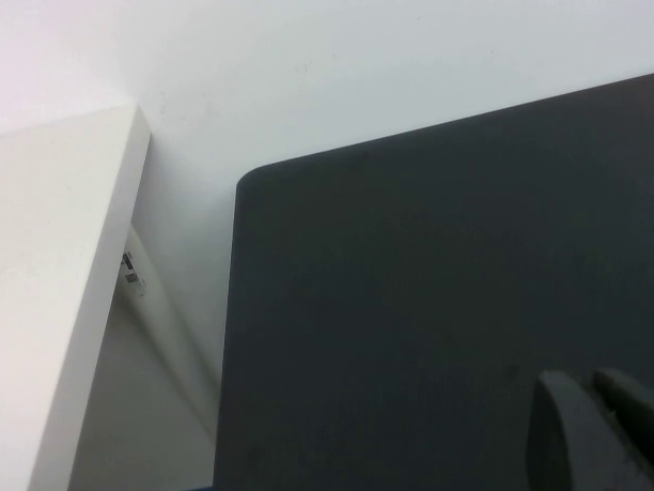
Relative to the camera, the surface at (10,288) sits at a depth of 455mm.
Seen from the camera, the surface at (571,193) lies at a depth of 542mm.
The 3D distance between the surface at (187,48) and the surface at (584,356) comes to 431mm.
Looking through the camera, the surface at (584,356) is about 408mm away.
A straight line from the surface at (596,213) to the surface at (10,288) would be 439mm long.
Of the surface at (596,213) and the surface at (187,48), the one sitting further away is the surface at (187,48).
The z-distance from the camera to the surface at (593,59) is 667mm.
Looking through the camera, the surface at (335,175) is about 639mm away.
